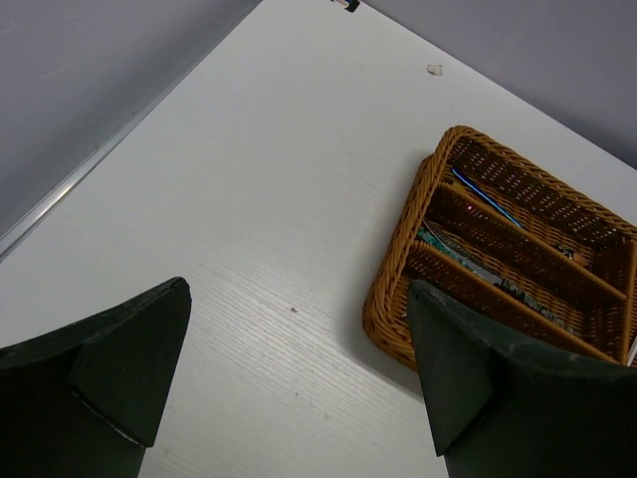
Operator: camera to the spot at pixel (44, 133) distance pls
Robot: Its depth is about 37.5 centimeters.
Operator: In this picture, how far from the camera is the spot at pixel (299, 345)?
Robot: Around 38.4 centimeters.
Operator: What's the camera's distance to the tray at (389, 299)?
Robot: The depth is 36.0 centimeters.
